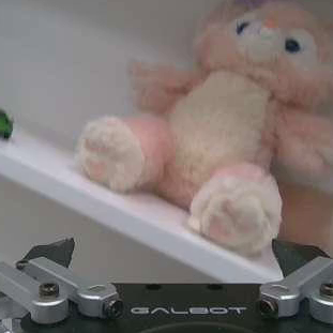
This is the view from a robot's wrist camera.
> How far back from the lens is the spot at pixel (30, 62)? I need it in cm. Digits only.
60.1
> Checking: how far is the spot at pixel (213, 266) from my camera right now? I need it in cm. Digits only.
31.9
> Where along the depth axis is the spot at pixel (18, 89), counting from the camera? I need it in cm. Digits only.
60.7
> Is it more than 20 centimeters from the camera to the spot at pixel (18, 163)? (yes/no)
yes
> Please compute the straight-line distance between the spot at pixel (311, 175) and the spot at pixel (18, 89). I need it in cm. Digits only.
42.6
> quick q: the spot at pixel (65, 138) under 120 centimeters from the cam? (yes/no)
yes
